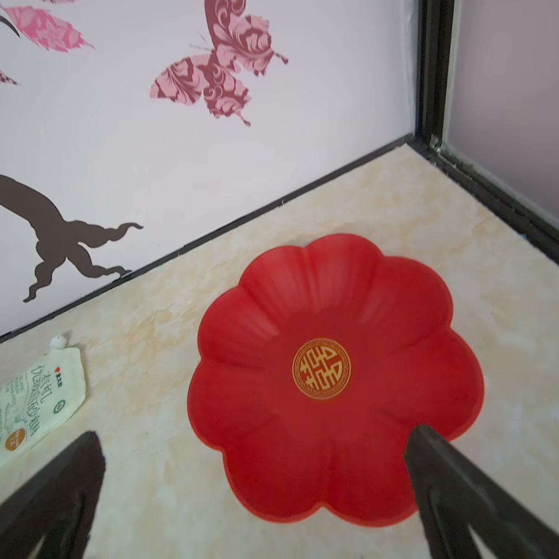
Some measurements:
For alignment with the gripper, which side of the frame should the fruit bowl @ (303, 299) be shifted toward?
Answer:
left
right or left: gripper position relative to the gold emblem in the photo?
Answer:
left
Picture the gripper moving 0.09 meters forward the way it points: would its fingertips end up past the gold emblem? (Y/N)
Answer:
N
